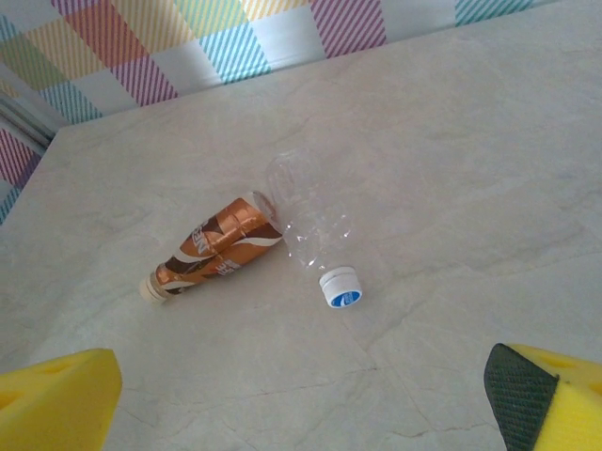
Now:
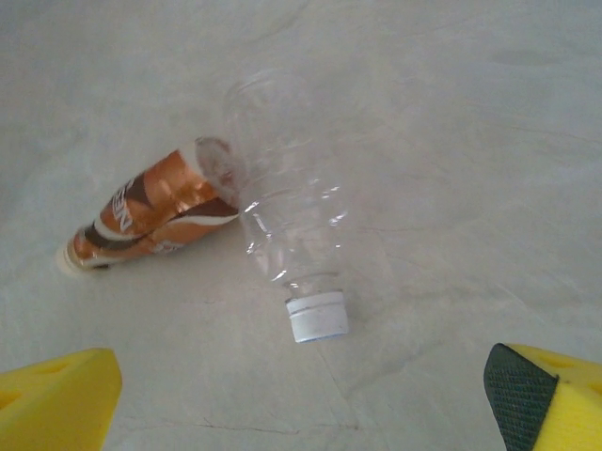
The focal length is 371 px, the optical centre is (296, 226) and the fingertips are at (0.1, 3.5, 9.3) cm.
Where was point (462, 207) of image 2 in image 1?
[423, 220]
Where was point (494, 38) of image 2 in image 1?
[427, 127]
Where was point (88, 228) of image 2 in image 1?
[168, 261]
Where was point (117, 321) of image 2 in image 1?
[183, 334]
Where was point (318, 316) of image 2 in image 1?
[341, 279]
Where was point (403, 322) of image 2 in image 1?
[397, 293]
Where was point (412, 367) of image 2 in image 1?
[407, 321]
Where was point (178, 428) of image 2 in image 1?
[239, 402]
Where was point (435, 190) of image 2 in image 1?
[405, 213]
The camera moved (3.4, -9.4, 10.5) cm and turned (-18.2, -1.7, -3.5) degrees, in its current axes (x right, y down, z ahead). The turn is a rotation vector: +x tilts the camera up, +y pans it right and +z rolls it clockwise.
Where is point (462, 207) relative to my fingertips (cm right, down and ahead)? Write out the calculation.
Match in image 1: (423, 220)
Lens distortion: small
Corrected for the turn = (423, 220) rotated by (18.2, 1.7, 3.5) degrees = (447, 106)
Parallax in y = 106 - 207 = -101 px
Pixels from centre = 106 - 226 = -120 px
Depth = (focal length * move down - pixels from centre * move ahead) / parallax = (371 * (-9.4) - (-120) * 10.5) / (-101) = (-3487.4 - (-1260)) / (-101) = -2227.4 / (-101) = 22.1 cm
Right of the camera = (x - centre x) * depth / focal length = (462 - 296) * 22.1 / 371 = 9.9 cm
Down from the camera = (y - centre y) * depth / focal length = (207 - 226) * 22.1 / 371 = -1.1 cm
Offset = (right, down, depth) - fingertips = (9.9, -1.1, 22.1) - (0.1, 3.5, 9.3) = (9.8, -4.6, 12.8) cm
Is that point where the fingertips would close? no
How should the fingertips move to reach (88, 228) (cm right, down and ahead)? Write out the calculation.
Match in image 1: (168, 261)
Lens distortion: small
Corrected for the turn = (168, 261) rotated by (18.2, 1.7, 3.5) degrees = (179, 134)
Parallax in y = 134 - 228 = -94 px
Pixels from centre = 134 - 226 = -92 px
Depth = (focal length * move down - pixels from centre * move ahead) / parallax = (371 * (-9.4) - (-92) * 10.5) / (-94) = (-3487.4 - (-966)) / (-94) = -2521.4 / (-94) = 26.8 cm
Right of the camera: about -15.2 cm
Down from the camera: about 0.1 cm
Offset = (right, down, depth) - fingertips = (-15.2, 0.1, 26.8) - (0.1, 3.5, 9.3) = (-15.3, -3.4, 17.5) cm
Is that point where the fingertips would close? no
